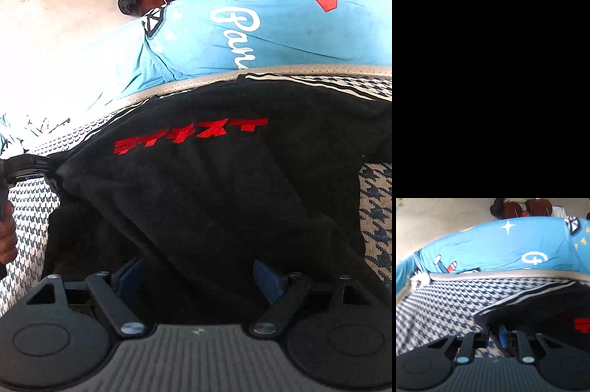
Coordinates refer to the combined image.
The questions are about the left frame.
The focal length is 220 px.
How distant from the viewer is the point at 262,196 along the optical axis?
0.614ft

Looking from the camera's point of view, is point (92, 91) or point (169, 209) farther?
point (92, 91)

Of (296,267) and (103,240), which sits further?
(103,240)

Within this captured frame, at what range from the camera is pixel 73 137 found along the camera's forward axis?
0.46 metres

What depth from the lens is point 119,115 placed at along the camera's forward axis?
40.3cm

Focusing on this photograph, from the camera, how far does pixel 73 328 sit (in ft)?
0.16

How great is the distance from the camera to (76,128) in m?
0.49

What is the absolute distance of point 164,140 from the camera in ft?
0.94

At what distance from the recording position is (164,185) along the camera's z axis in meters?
0.23

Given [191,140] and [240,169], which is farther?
[191,140]

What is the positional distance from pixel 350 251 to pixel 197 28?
41.5 centimetres

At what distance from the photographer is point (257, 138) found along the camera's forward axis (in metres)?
0.23

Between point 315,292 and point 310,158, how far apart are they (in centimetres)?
15.2

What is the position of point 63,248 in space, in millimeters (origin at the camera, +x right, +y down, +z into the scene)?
(-157, 60, 227)

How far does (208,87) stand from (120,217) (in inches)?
9.21

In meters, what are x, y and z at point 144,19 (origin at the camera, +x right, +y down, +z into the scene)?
(-0.105, -0.358, 0.342)

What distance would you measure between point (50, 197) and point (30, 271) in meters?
0.14
